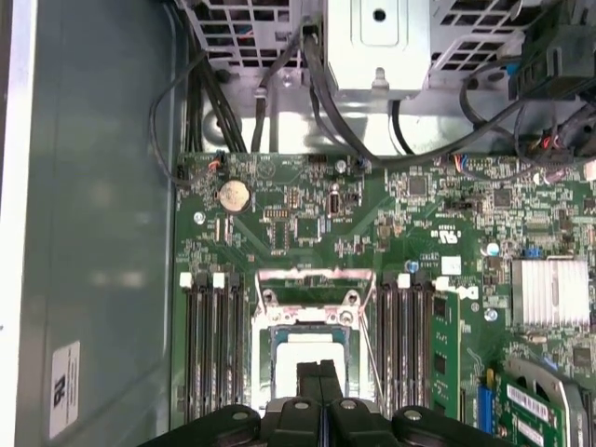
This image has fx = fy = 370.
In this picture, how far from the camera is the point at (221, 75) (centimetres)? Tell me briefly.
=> Close to 26.5 cm.
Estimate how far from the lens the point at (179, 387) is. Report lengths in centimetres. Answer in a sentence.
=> The point at (179, 387) sits about 23.9 cm away.
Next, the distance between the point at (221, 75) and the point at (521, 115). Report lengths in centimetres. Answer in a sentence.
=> They're about 20.7 cm apart.
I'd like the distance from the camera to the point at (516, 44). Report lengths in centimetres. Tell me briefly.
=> Estimated at 22.4 cm.
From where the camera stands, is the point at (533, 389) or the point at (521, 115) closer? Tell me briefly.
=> Looks like the point at (533, 389).
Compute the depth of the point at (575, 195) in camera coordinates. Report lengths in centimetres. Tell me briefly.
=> Close to 25.0 cm.
